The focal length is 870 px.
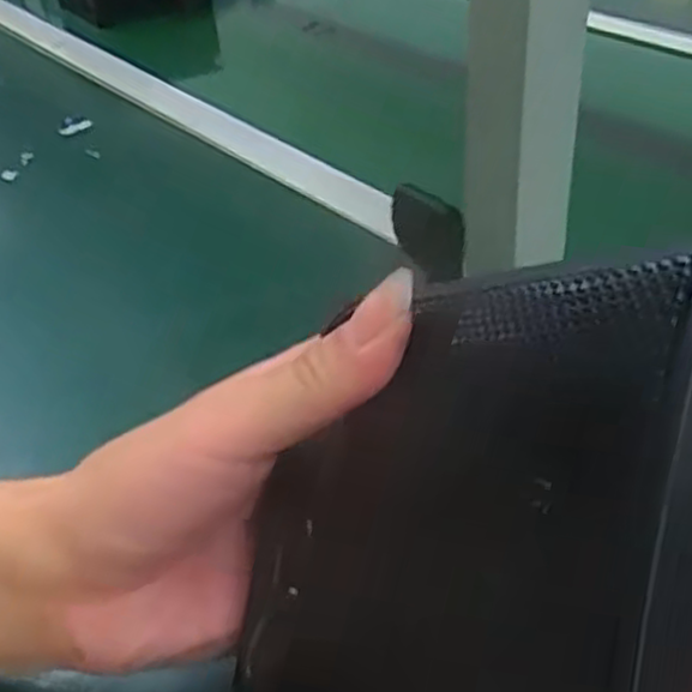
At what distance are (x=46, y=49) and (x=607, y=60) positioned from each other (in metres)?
0.56

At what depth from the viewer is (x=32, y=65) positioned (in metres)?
0.88

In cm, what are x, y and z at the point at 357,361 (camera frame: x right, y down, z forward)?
(0.3, 0.4, 21.9)

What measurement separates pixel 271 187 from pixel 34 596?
1.381ft

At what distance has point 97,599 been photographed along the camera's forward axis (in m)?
0.24

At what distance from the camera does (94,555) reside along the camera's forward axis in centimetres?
23.3

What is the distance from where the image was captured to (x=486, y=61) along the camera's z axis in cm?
119.6

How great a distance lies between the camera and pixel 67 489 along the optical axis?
0.792 feet

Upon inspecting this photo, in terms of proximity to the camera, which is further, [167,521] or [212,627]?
[212,627]

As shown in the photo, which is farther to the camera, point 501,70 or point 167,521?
point 501,70

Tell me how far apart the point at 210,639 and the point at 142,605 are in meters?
0.03

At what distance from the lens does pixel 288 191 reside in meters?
0.61

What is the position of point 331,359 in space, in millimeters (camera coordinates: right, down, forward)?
(-3, 4, 224)

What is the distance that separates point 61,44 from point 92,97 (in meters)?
0.13

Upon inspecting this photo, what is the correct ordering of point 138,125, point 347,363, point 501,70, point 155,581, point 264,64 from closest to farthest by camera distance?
point 347,363, point 155,581, point 138,125, point 501,70, point 264,64

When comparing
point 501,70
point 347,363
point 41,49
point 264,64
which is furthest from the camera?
point 264,64

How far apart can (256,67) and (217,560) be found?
1.54 m

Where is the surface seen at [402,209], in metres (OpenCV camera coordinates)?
(0.015, -0.036, 0.233)

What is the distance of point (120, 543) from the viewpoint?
0.751 feet

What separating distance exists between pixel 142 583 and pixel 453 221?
129mm

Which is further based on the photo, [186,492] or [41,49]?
[41,49]

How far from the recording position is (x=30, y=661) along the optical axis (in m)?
0.26

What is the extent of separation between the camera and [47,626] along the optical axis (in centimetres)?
24.6
